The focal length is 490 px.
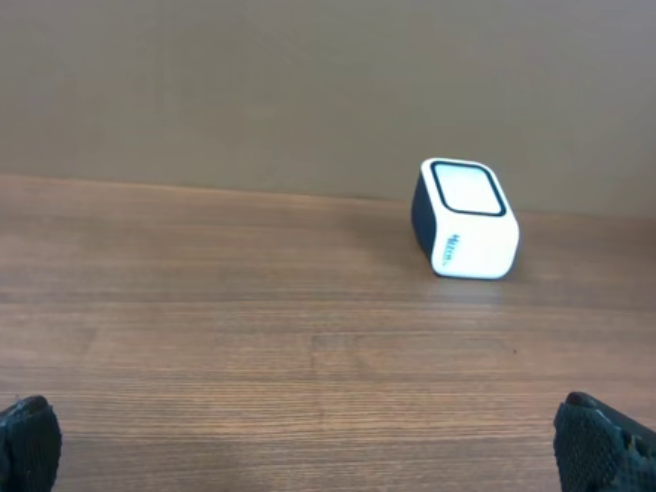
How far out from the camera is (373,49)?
1.834 ft

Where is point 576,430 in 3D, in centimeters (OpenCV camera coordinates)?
(4.4, 3.3, 8.7)

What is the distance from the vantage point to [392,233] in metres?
0.58

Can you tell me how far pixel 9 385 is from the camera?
30.3 cm

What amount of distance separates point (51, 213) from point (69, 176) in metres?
0.10

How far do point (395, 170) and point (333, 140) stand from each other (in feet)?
0.31

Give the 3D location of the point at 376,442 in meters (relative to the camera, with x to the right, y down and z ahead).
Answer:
(0.031, 0.126, 0.311)

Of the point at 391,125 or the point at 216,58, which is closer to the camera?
the point at 216,58

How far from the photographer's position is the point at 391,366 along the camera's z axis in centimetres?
37.6

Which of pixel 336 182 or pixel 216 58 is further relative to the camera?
pixel 336 182

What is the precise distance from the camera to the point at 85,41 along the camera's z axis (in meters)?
0.51

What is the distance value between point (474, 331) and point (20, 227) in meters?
0.45

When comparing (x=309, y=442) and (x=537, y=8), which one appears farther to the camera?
(x=537, y=8)

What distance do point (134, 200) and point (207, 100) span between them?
0.472ft

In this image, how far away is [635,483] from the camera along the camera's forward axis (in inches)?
2.84

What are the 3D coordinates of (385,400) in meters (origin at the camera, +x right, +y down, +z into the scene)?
(0.040, 0.110, 0.344)

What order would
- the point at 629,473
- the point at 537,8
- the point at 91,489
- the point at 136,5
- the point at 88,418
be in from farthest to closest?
the point at 537,8, the point at 136,5, the point at 88,418, the point at 91,489, the point at 629,473

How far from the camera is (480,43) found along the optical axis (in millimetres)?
575

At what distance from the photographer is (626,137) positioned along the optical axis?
671 mm

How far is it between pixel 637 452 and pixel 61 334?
37.1 cm

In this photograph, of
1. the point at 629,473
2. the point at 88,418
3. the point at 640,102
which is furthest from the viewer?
the point at 640,102

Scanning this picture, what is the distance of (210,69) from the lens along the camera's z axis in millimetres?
543

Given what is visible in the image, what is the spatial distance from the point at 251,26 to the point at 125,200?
0.24 meters
